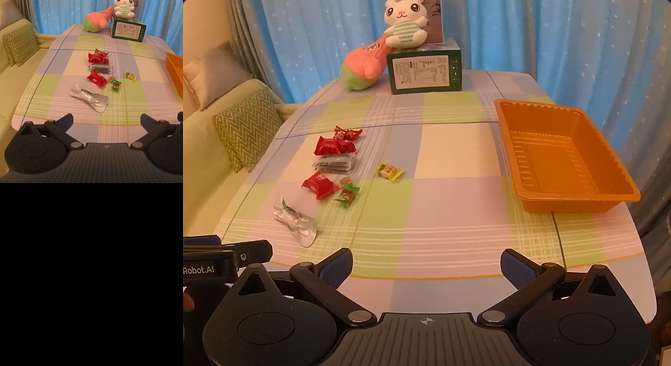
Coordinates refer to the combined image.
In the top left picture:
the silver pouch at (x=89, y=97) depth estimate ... 0.29 metres.
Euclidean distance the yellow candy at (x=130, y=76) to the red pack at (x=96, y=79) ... 0.13 metres.
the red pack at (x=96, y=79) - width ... 0.04 metres.
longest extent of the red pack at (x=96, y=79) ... 0.06 metres.
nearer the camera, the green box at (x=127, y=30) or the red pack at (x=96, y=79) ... The red pack.
